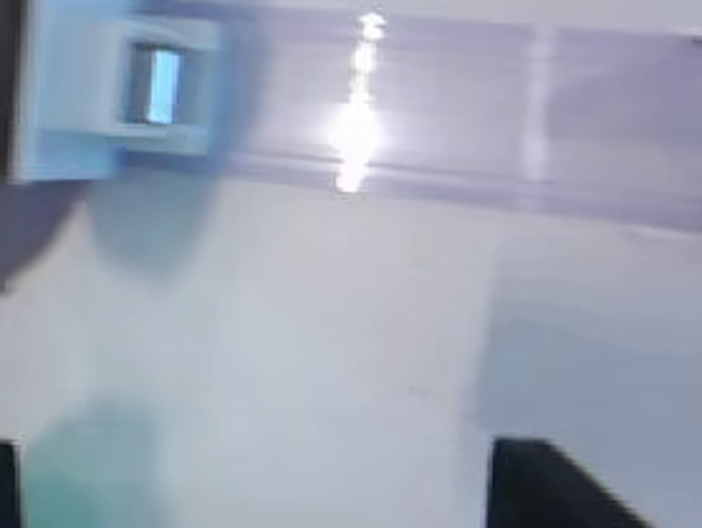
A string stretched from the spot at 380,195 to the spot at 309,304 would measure 1.0 inches.
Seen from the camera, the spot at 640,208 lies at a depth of 8.8 inches.
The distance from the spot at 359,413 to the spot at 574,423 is 1.6 inches.
